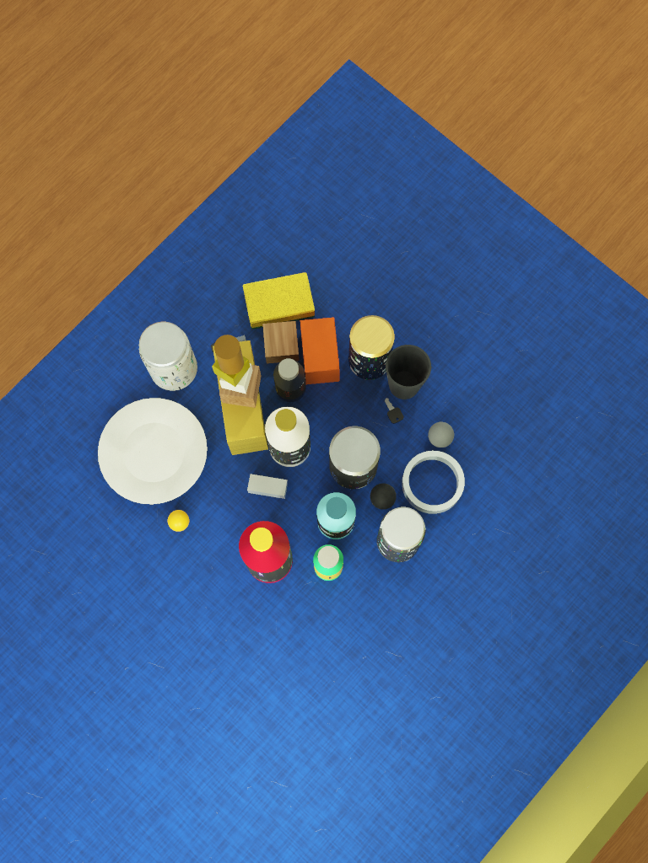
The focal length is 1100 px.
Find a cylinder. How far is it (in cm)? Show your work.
Position in the image: (229, 354)
Endpoints: (217, 358), (240, 350)
Span in the image = √((240 − 217)² + (358 − 350)²) = 24 px
True span ≈ 3.2 cm
Distance = focal length × true span / span in the image = 1100 × 3.2 / 24 = 146.7 cm
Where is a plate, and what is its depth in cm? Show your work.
Position in the image: (152, 451)
Endpoints: (98, 450), (206, 450)
Span in the image = 206 − 98 = 108 px
True span ≈ 16.6 cm
Distance = focal length × true span / span in the image = 1100 × 16.6 / 108 = 169.1 cm
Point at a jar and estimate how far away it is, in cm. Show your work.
Position in the image: (168, 356)
Endpoints: (146, 367), (190, 344)
Span in the image = √((190 − 146)² + (367 − 344)²) = 50 px
True span ≈ 7.3 cm
Distance = focal length × true span / span in the image = 1100 × 7.3 / 50 = 160.6 cm
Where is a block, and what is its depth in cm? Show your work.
Position in the image: (267, 486)
Endpoints: (249, 483), (286, 489)
Span in the image = √((286 − 249)² + (489 − 483)²) = 37 px
True span ≈ 5.8 cm
Distance = focal length × true span / span in the image = 1100 × 5.8 / 37 = 172.4 cm
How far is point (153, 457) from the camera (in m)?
1.699
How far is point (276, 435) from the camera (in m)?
1.569
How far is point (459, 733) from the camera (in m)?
1.601
